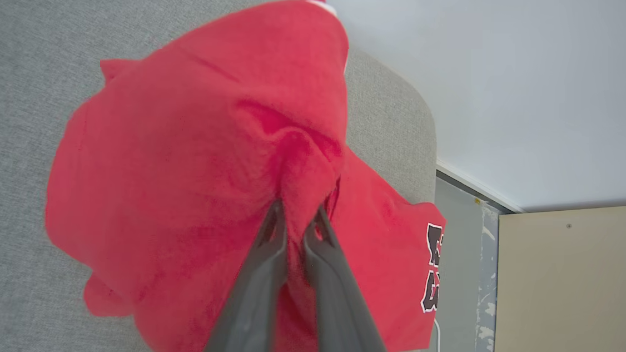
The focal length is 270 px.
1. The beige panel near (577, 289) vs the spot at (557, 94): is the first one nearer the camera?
nope
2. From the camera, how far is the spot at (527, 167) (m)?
That's 0.701 metres.
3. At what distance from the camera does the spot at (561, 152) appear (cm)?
Looks like 61.8 centimetres.
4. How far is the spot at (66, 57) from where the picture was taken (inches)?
About 7.2 inches.
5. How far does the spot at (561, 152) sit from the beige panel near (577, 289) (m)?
About 0.464 metres, straight-line.
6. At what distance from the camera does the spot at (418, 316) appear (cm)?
It's roughly 27.5 centimetres from the lens.
